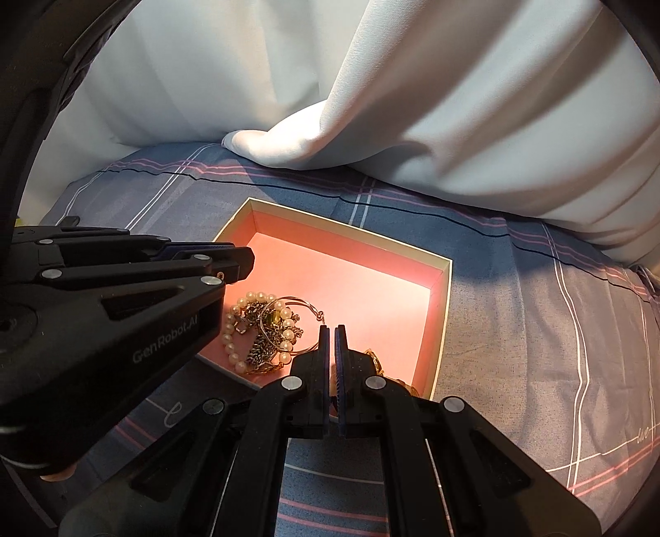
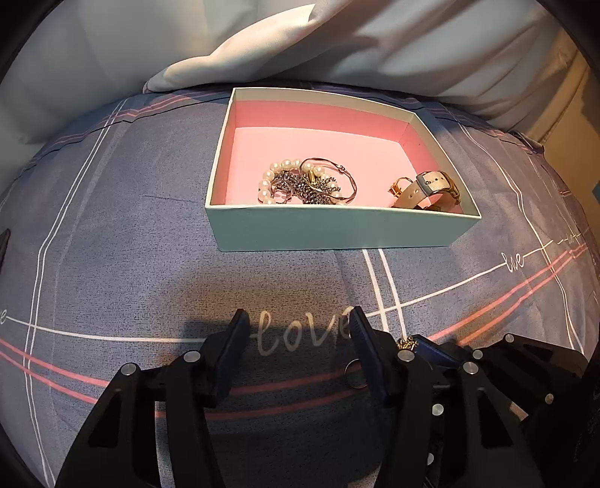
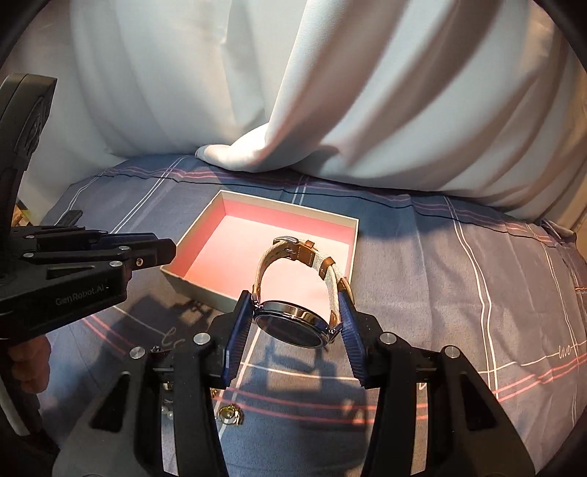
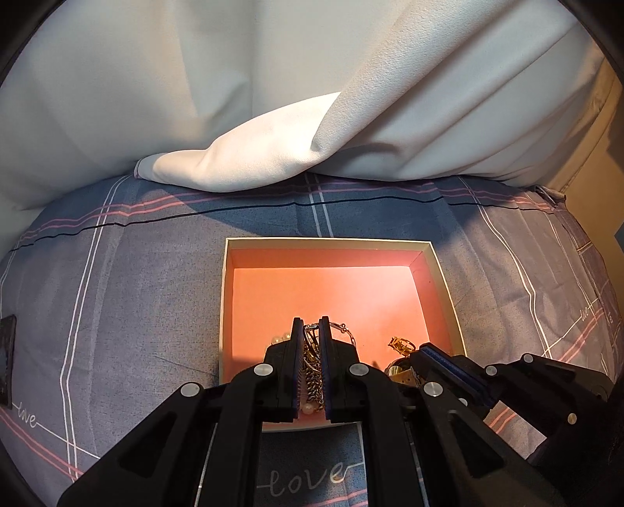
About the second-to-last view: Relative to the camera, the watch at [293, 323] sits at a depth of 4 inches.
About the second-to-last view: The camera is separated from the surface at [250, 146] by 11 inches.
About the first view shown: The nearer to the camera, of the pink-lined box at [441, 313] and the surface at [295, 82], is the pink-lined box at [441, 313].
